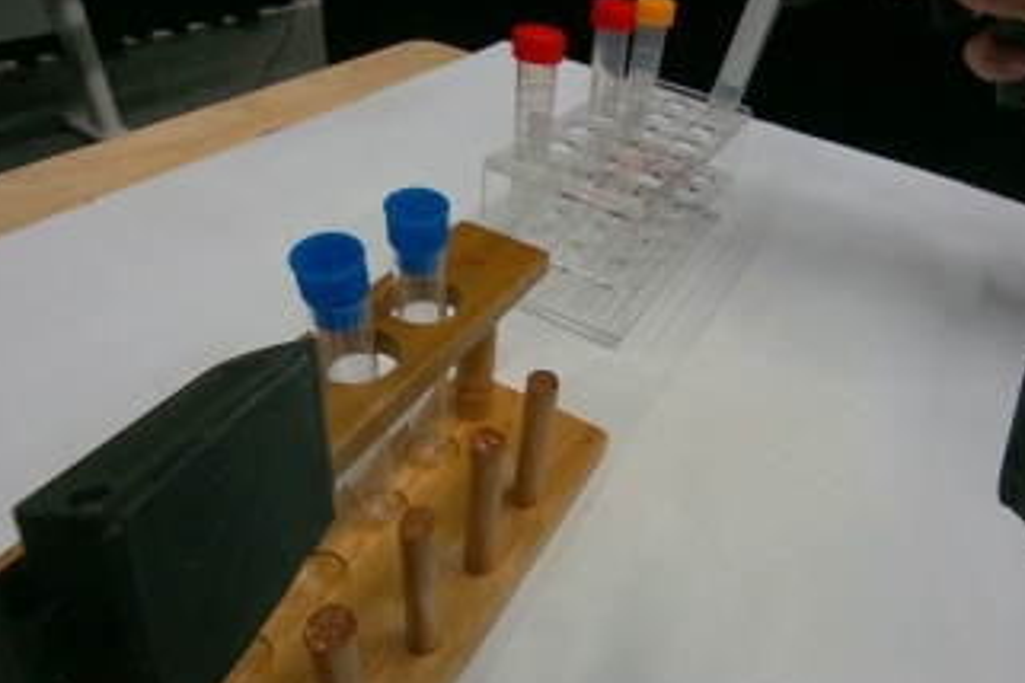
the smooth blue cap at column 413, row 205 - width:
0.015 meters
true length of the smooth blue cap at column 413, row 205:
0.021 meters
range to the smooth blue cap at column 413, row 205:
0.176 meters
